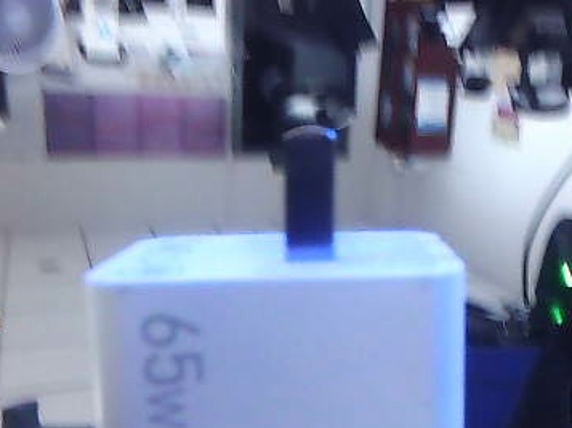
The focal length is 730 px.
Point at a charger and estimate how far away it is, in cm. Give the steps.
Pixel: (276, 423)
Opposite edges: (98, 421), (463, 421)
Apparent size = 463 − 98 = 365 px
Real size ≈ 3.9 cm
Distance = focal length × real size / apparent size = 730 × 3.9 / 365 = 7.8 cm
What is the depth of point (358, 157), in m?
6.556
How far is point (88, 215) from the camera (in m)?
5.852
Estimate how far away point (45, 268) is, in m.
5.099
